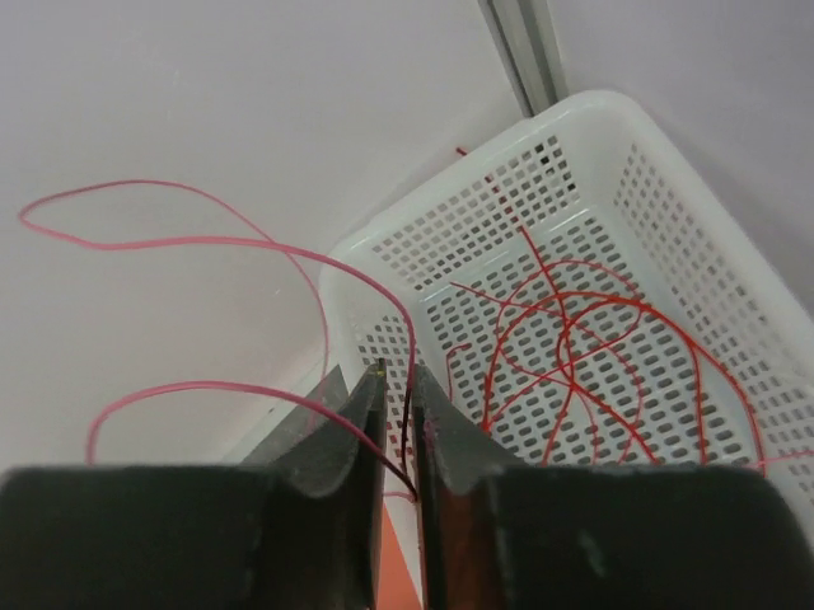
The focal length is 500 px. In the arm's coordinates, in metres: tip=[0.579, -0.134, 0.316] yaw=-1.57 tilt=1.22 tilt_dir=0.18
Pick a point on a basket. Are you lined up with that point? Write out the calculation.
Basket: at (586, 174)
Spot straight below the gripper: (562, 430)
Error right in the image ≈ 0.046 m
Error up in the image ≈ 0.192 m
Image right, in the arm's axes = (cos(yaw), sin(yaw)) = (cos(-1.57), sin(-1.57)) = (0.001, -1.000)
Image up, in the arm's axes = (-sin(yaw), cos(yaw)) = (1.000, 0.001)
Move = error right × image right + error up × image up = 0.046 × (0.001, -1.000) + 0.192 × (1.000, 0.001) = (0.192, -0.046) m
Target = tip + move = (0.579, -0.134) + (0.192, -0.046) = (0.771, -0.180) m
Distance to move = √(0.192² + (-0.046)²) = 0.197 m
Lined up (within 0.02 m)? 0.197 ≥ 0.02, so no
